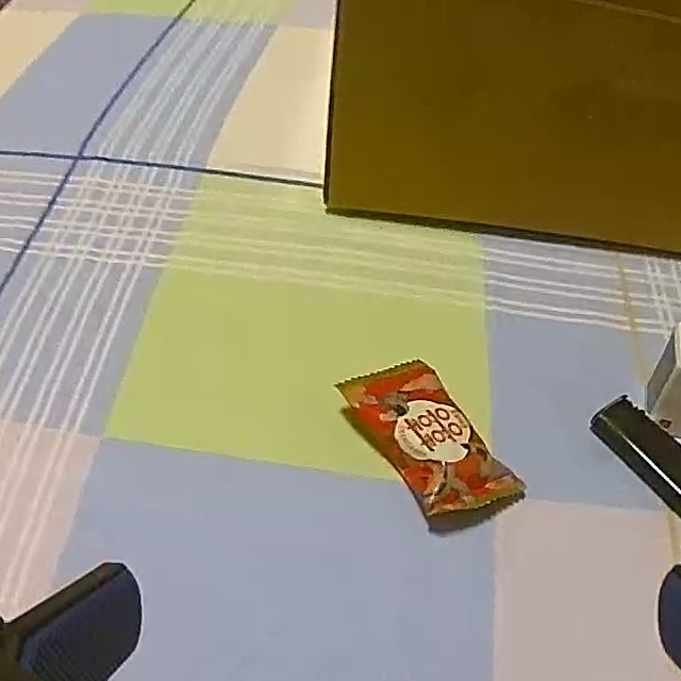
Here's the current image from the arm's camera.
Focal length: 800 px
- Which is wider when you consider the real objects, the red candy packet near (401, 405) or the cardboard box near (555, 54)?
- The cardboard box.
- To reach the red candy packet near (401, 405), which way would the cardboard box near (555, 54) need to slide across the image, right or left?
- Left.
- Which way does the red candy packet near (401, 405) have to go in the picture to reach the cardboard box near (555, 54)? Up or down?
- Up.
